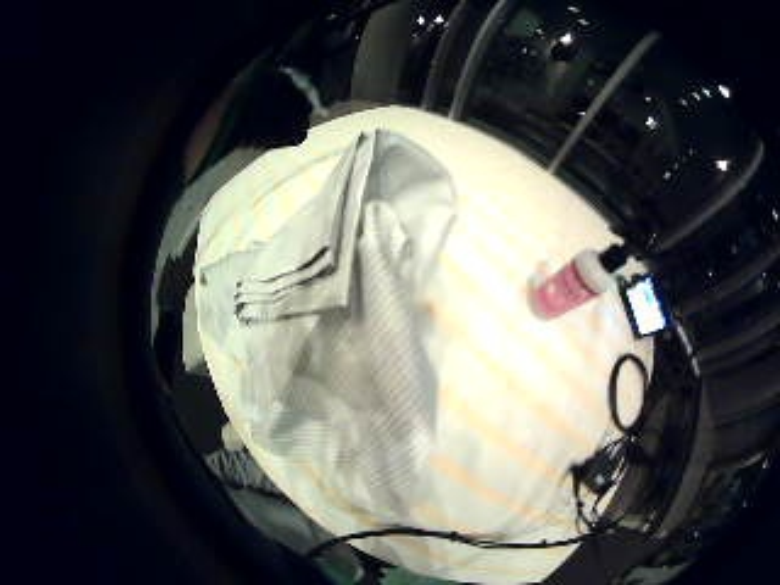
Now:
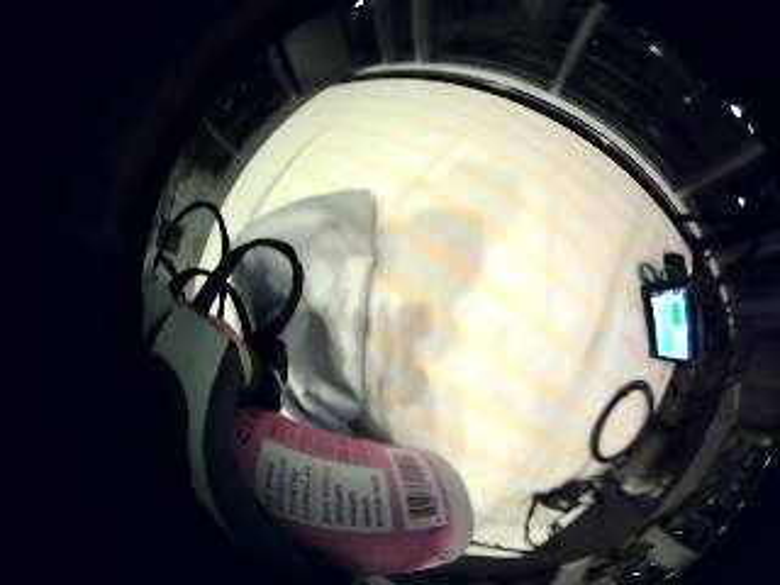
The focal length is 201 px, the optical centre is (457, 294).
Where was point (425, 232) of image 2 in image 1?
[492, 214]
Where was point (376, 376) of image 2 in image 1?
[442, 294]
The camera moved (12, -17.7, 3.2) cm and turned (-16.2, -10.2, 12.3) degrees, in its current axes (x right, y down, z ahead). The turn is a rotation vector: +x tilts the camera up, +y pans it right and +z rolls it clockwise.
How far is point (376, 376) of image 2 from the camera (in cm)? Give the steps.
Match in image 1: (442, 294)
Lens distortion: too large to triangulate
Estimated depth ≈ 22.3 cm
